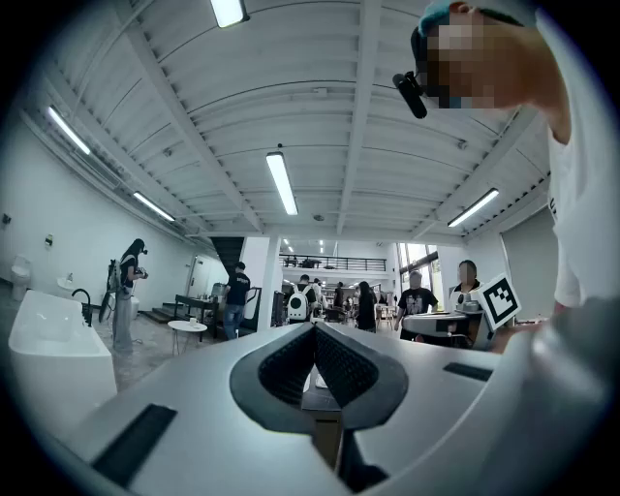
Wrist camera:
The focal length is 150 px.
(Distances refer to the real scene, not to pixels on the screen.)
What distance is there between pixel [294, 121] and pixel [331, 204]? 1.59 m
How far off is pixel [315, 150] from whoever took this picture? 1.60 m
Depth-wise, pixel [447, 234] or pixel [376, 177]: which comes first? pixel [376, 177]
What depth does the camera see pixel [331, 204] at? 2.64 m
